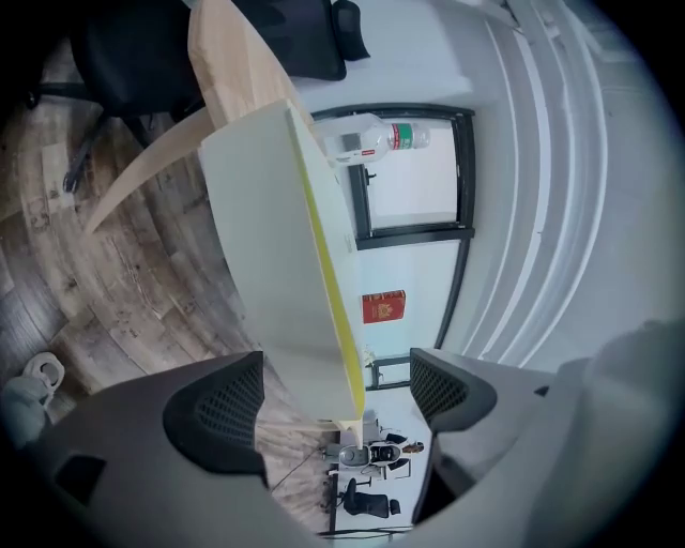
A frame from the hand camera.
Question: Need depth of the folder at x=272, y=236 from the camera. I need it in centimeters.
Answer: Around 6.0 centimeters.

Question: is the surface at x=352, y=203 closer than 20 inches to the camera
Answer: No.

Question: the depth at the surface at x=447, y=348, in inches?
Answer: Around 65.4 inches.

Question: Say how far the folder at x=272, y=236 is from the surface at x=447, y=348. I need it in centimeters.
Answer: Around 226.8 centimeters.

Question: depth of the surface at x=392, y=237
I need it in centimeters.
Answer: Around 112.2 centimeters.

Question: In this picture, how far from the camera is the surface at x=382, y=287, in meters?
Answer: Around 1.425 meters.

